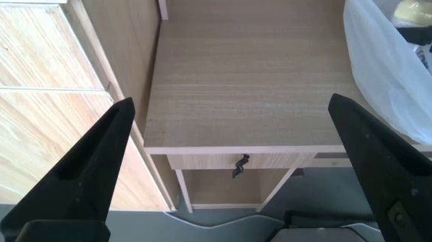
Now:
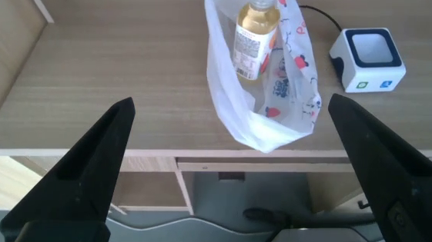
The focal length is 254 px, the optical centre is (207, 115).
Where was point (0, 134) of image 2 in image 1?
[155, 133]
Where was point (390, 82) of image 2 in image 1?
out of view
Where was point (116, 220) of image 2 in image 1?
[182, 218]
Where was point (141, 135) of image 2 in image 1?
[303, 132]
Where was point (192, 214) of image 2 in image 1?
[258, 211]
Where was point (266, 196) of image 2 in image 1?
[327, 192]
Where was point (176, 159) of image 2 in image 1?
[316, 155]
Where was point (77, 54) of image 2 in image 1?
[204, 51]
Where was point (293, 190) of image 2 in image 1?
[353, 186]
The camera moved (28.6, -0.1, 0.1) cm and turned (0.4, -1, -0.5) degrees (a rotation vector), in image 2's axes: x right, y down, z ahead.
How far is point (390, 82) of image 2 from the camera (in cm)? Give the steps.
Same point in image 1: out of view, so can't triangulate
Estimated depth ≈ 46.9 cm
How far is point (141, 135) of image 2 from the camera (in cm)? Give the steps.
Same point in image 1: (303, 132)
Lens distortion: small
With the camera's turn undone = (303, 132) rotated by (-0.4, 1, 0.5) degrees = (308, 135)
Disparity in x = 308 - 141 = 167 px
Pixels from centre = 308 - 207 = 101 px
Depth = (focal length * move right - pixels from centre * move ahead) / disparity = (254 * 28.6 - 101 * 0.1) / 167 = (7264.4 - 10.1) / 167 = 7254.3 / 167 = 43.4 cm
